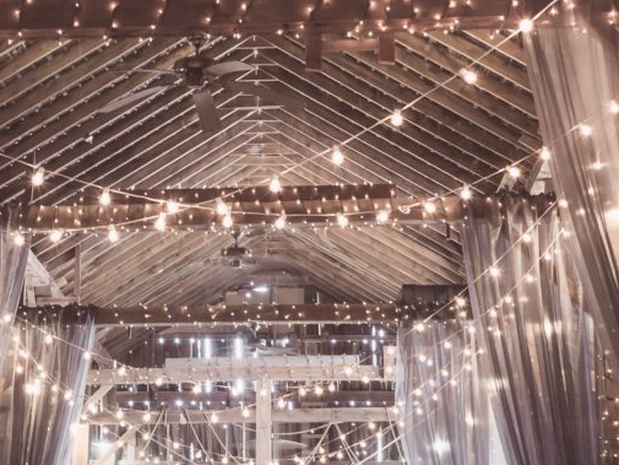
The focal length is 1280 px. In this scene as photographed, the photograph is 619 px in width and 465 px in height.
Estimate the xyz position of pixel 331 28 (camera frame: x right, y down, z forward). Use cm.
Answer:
(9, -86, 544)

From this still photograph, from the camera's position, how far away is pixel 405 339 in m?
9.42

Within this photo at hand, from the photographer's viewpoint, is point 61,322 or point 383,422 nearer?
point 61,322

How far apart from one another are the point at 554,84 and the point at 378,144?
673 cm

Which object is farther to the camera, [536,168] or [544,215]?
[536,168]

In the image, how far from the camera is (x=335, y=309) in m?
9.94

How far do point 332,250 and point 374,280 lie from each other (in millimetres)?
777

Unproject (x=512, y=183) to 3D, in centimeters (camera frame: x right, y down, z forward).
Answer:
(176, -43, 1133)

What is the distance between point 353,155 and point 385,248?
321 centimetres

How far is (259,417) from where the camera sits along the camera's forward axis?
1448cm

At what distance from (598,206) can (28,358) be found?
5021 millimetres

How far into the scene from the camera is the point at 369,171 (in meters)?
12.8

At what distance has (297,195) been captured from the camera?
822 centimetres

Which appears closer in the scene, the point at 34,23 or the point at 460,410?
the point at 34,23

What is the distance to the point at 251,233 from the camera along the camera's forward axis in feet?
55.7

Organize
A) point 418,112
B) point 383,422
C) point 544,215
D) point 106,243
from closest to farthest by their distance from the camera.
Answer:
point 544,215 → point 418,112 → point 106,243 → point 383,422

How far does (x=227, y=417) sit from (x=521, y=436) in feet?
32.2

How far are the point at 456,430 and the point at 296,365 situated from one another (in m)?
5.95

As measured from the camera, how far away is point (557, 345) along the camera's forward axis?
22.3 ft

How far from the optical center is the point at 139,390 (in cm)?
1851

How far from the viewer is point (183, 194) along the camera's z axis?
8887 mm

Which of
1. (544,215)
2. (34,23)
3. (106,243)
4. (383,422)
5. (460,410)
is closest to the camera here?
(34,23)

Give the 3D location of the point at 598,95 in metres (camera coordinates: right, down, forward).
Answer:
(1.12, -0.54, 5.10)
